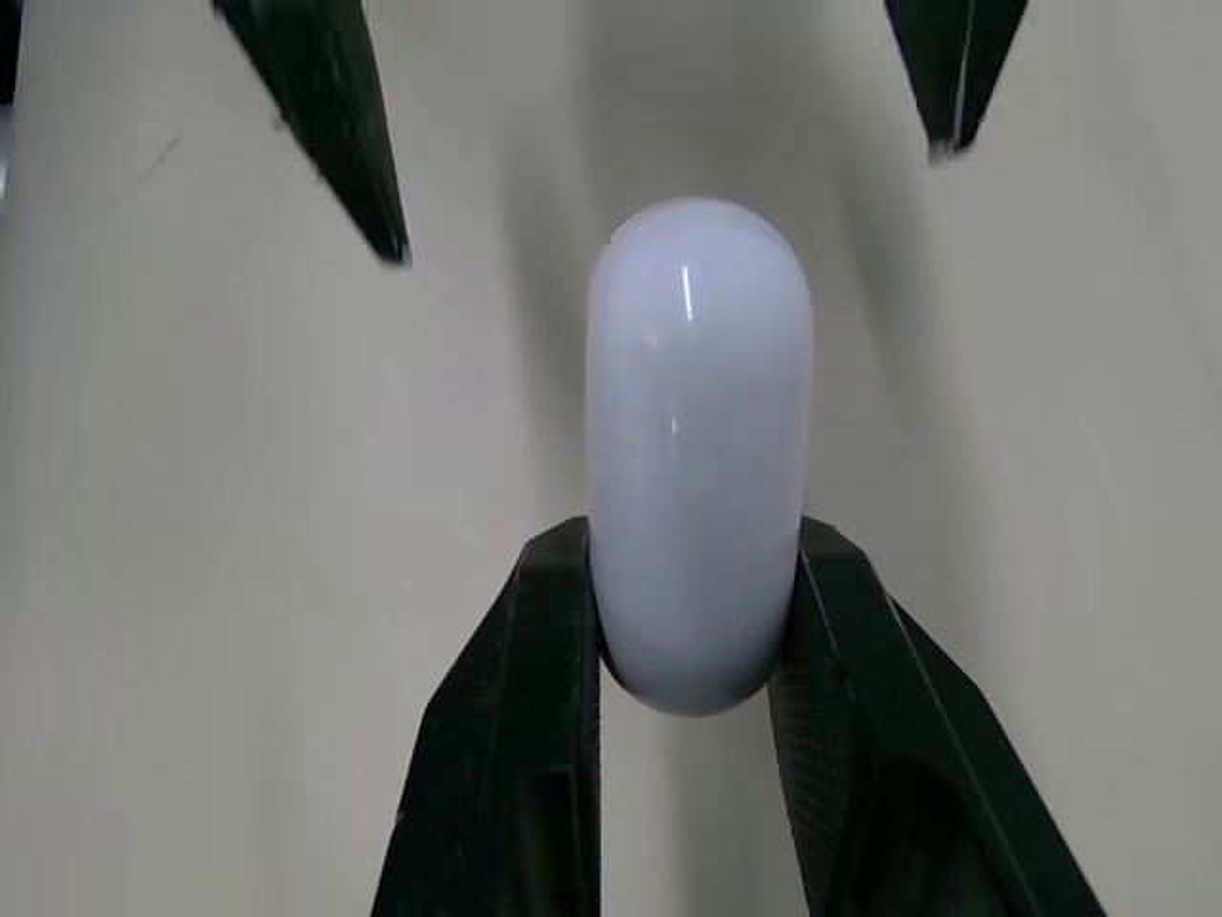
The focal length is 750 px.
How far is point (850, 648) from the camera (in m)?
0.065
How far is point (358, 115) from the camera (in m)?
0.088
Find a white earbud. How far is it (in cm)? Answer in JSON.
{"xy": [701, 329], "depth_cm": 6.6}
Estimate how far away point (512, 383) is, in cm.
18.7
